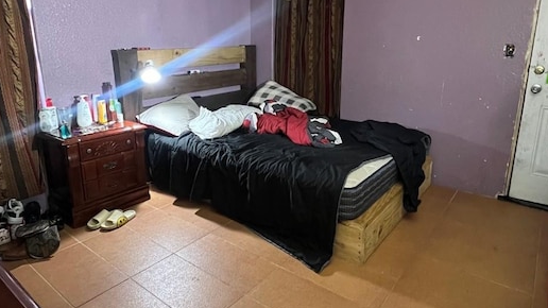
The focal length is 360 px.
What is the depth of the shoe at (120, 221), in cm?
269.9
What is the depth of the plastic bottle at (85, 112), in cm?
284.0
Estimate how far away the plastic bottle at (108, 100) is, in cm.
310.1
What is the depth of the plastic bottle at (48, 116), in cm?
267.6
